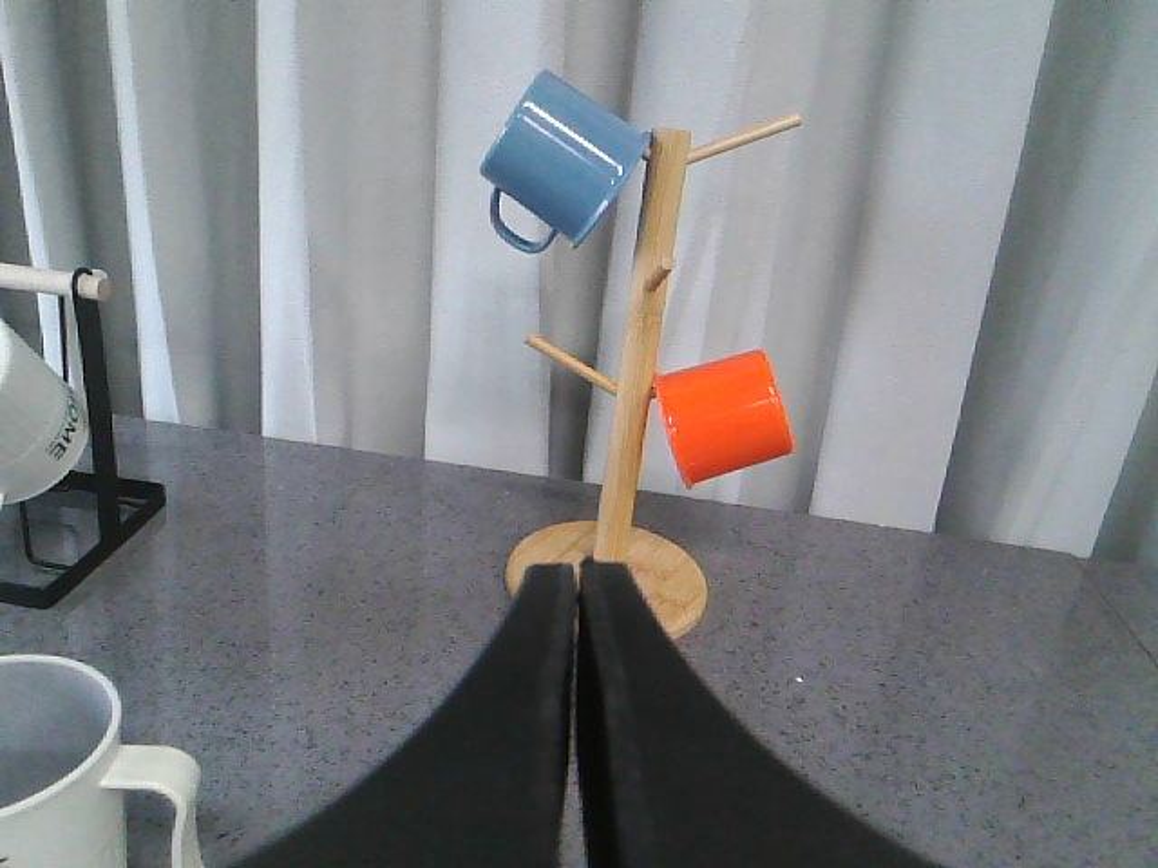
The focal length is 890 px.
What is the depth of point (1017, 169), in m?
0.601
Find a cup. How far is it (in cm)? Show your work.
Pixel: (565, 154)
Endpoints: (498, 137), (606, 207)
Size in the image = √((606 - 498)² + (207 - 137)²) = 129 px
Actual size ≈ 6.7 cm
Distance from the camera = focal length × actual size / size in the image = 890 × 6.7 / 129 = 46.2 cm
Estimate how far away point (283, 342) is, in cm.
70.4
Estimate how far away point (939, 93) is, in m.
0.574
